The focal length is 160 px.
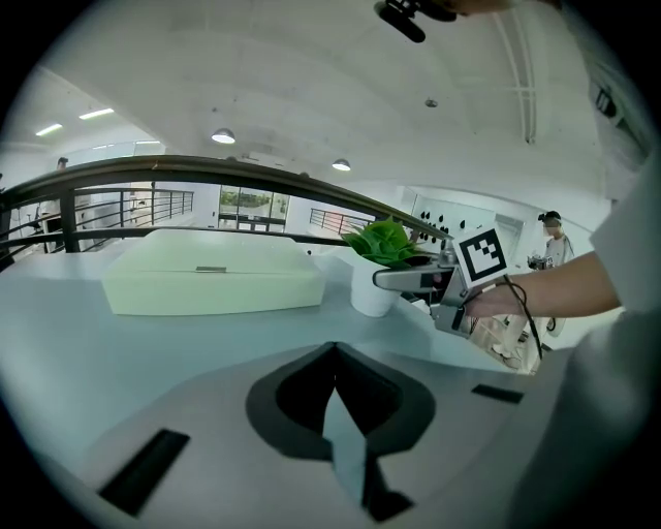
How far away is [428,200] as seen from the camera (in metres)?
4.663

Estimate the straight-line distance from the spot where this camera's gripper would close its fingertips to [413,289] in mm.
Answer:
137

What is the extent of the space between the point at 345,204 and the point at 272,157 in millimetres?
6315

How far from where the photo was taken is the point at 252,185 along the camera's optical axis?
449mm

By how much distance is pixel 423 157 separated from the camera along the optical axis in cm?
295.7

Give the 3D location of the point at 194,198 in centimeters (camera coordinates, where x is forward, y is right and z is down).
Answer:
(501.0, -560.0, -280.7)

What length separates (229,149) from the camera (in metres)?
4.298

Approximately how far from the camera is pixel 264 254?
0.263m

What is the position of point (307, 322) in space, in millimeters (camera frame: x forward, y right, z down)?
(226, -33, 86)

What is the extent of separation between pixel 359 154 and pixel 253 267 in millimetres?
5834

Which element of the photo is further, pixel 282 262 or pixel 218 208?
pixel 218 208

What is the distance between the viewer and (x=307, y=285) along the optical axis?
244 mm

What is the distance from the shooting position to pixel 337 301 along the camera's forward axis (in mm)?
305

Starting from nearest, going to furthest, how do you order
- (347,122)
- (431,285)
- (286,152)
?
(431,285)
(347,122)
(286,152)

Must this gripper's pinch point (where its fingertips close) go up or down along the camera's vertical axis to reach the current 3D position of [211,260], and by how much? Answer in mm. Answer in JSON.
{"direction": "up", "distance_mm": 61}

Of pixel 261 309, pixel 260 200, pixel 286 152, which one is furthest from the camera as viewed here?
pixel 260 200

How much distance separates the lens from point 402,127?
2881 millimetres

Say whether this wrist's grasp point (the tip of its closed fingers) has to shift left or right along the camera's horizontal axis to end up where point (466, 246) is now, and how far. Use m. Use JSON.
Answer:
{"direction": "right", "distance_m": 0.159}

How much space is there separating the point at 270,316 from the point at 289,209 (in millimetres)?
7611

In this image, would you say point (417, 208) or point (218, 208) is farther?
point (218, 208)

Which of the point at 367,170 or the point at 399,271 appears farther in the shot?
the point at 367,170

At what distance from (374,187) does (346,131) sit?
193.1cm

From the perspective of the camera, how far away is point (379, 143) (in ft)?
12.598

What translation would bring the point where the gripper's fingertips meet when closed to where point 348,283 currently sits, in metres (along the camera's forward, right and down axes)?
(0.284, 0.041, -0.009)

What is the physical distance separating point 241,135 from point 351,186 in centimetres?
443.3

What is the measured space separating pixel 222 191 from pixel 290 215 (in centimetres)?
328.6

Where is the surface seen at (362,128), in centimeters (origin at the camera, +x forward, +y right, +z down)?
(335.2, 87.9, -370.6)
